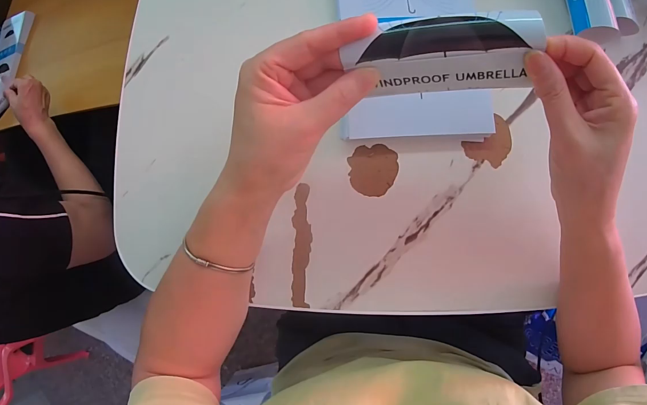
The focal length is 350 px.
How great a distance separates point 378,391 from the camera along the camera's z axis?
0.230 meters

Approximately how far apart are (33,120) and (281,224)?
0.498 metres

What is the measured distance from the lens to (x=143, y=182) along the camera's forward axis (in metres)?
0.307

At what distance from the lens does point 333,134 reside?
0.925ft

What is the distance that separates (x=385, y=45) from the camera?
182 mm

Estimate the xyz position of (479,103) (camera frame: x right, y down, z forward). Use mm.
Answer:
(125, -79, 256)

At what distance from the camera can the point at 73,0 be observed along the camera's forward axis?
0.513 m

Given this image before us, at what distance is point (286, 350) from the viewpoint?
0.466 meters

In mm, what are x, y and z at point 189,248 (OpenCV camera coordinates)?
(-96, 33, 237)

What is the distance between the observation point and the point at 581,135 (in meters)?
0.151

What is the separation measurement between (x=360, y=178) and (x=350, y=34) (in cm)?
12.5

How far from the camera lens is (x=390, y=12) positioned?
0.266m

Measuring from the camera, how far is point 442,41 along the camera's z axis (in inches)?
6.75

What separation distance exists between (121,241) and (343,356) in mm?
266

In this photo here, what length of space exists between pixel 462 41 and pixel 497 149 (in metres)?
0.128

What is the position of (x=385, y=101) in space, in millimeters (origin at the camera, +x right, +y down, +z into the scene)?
(48, -79, 264)

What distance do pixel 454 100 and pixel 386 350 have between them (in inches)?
10.18
